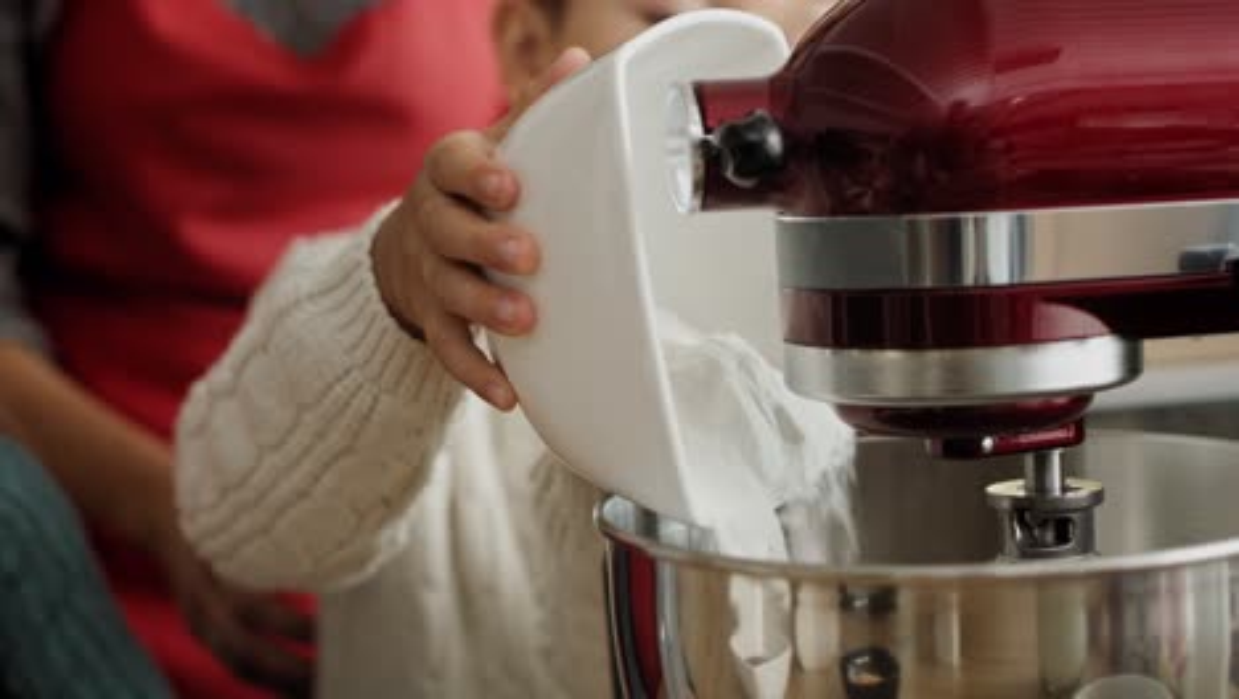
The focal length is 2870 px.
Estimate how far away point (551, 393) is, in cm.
91.4
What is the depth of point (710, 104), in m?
0.869
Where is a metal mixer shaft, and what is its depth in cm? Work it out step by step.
Position in the image: (1047, 512)
Endpoints: (996, 483), (1094, 541)
Size in pixels = sqrt((1094 - 996)^2 + (541 - 483)^2) = 114 px
Real size: about 3.7 cm
Distance from the camera = focal length * real size / size in pixels = 2870 * 3.7 / 114 = 93.1 cm
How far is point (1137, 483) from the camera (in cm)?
97.4
